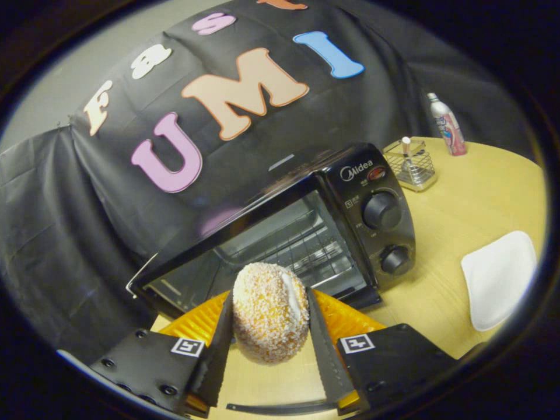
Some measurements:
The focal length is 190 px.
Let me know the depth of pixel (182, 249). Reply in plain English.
6.6 inches from the camera.
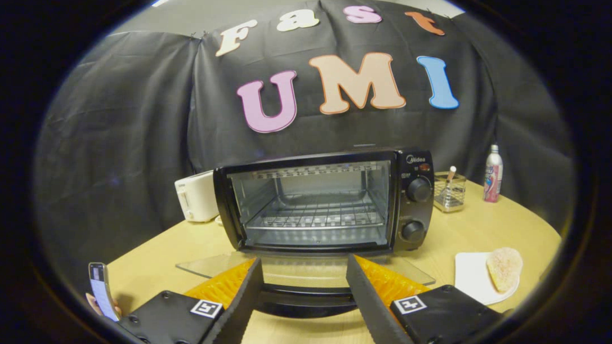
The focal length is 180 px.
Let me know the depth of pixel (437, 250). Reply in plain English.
9.6 inches from the camera.
